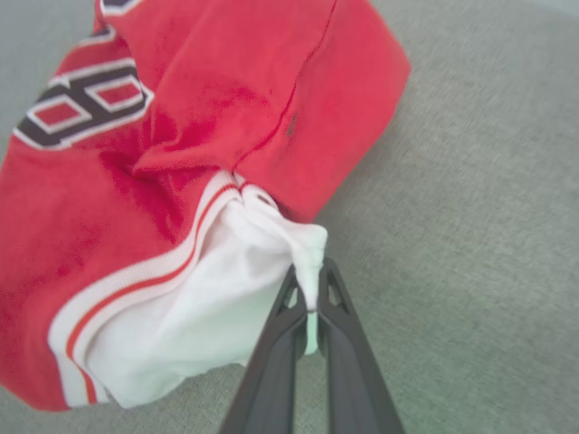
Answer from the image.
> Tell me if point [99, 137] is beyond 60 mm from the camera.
Yes.
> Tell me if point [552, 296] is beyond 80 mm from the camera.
Yes.
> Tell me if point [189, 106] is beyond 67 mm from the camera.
Yes.
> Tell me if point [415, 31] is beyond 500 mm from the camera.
No.
